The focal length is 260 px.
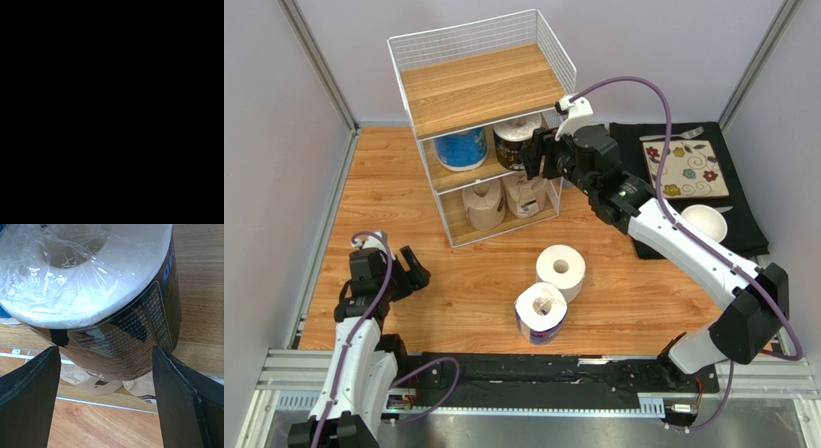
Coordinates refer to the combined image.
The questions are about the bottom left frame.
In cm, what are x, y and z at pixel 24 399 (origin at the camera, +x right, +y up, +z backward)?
(-3.0, -2.2, -8.8)

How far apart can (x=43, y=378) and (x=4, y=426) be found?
0.135 feet

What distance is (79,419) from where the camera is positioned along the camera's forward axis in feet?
1.478

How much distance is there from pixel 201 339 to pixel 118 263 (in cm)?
11.7

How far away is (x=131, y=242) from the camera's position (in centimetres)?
10.3

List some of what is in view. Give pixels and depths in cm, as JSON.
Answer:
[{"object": "dark-wrapped roll", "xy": [117, 300], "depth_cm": 9.6}]

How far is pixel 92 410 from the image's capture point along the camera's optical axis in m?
0.451

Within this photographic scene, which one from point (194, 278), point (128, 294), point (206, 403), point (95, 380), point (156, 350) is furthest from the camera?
point (95, 380)

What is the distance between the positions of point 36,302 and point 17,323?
0.486 feet

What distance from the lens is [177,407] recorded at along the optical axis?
94mm

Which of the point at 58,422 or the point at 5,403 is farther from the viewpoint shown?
the point at 58,422

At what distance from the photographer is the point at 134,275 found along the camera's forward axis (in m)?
0.098

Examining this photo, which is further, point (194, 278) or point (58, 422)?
point (58, 422)

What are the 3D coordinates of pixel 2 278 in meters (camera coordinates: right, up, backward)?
(-0.050, 0.027, -0.114)

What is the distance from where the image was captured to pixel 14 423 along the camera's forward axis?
0.259 feet

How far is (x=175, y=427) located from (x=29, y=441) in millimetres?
54

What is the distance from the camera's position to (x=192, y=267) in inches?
8.64

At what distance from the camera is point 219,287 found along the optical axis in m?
0.204
